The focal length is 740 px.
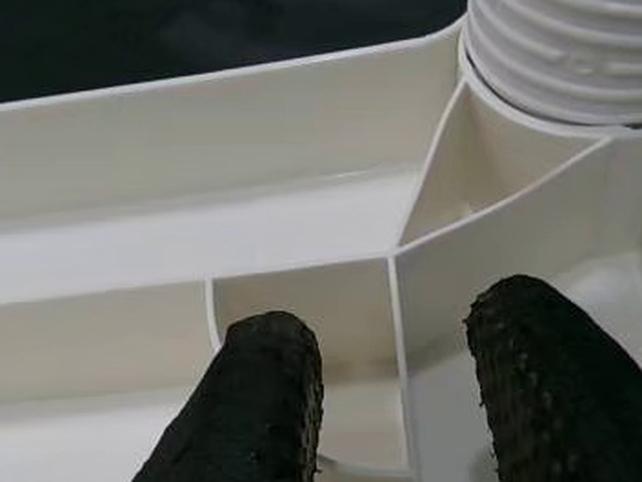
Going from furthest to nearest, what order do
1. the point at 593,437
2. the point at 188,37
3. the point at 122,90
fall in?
1. the point at 188,37
2. the point at 122,90
3. the point at 593,437

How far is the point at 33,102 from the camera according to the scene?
0.162 metres

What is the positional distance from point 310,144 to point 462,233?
2.31 inches

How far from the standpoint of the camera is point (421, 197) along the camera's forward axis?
0.140 m

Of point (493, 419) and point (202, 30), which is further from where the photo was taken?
point (202, 30)

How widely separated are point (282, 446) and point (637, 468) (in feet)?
0.103

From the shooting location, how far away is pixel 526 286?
0.305 feet

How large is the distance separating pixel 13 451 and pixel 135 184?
68mm

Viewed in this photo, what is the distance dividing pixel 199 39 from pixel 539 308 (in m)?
0.153

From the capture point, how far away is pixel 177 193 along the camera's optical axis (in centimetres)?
18.5

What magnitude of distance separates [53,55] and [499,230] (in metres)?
0.147

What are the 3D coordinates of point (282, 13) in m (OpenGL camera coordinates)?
(-0.010, 0.064, -0.211)

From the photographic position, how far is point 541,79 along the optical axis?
12.5 cm

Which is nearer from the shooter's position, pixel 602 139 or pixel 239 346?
pixel 239 346

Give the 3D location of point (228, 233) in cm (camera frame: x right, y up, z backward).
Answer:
(-2.2, 0.2, -17.6)

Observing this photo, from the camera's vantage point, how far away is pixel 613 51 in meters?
0.115

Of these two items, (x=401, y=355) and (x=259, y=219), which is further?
(x=259, y=219)

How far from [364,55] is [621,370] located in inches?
3.84

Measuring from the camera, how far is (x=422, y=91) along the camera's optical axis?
0.159 m

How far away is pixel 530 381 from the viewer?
76 mm

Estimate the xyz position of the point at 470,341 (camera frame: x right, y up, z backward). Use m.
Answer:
(0.022, -0.015, -0.106)

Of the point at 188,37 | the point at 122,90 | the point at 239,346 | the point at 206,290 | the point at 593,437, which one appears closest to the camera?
the point at 593,437

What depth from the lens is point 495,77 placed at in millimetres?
134
